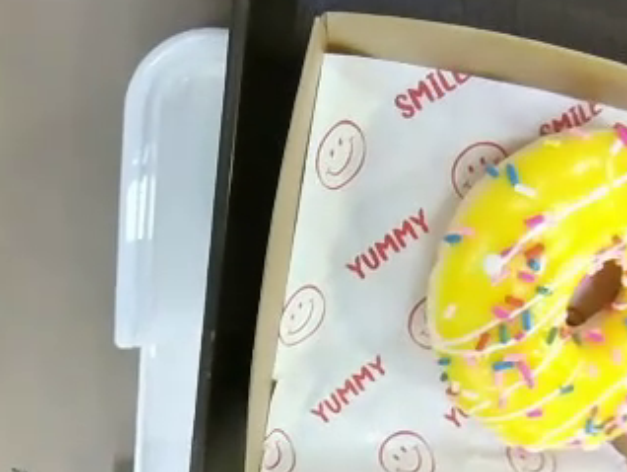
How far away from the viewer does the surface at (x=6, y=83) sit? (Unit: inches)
14.1 inches
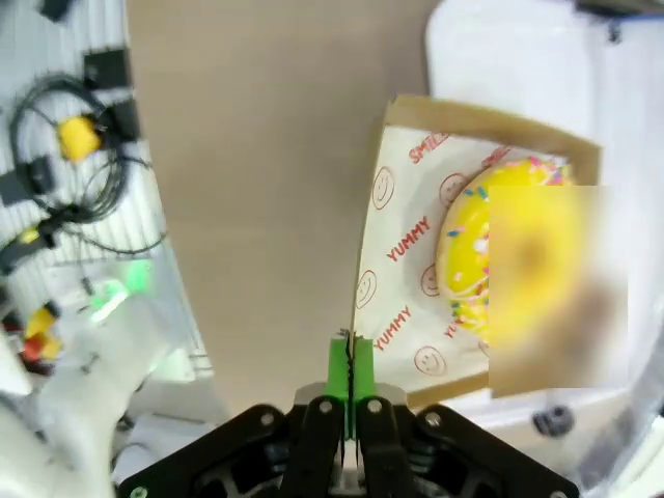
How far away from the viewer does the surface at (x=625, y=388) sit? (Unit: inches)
15.5 inches
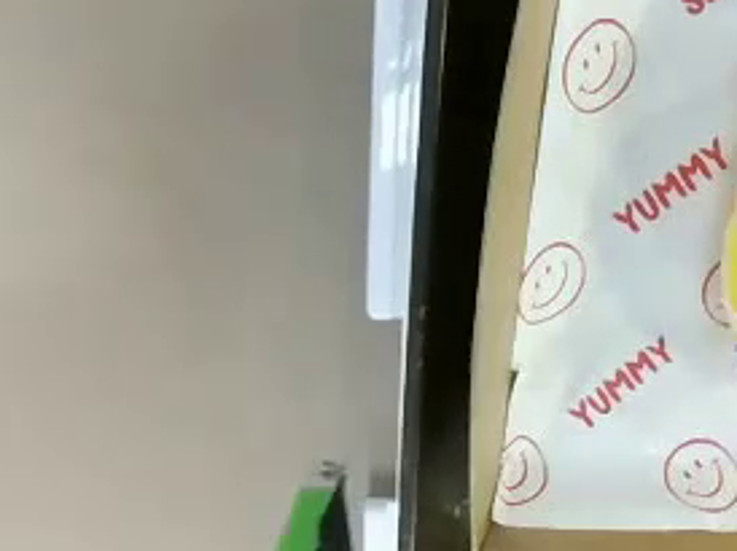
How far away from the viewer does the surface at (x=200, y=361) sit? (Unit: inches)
17.8 inches
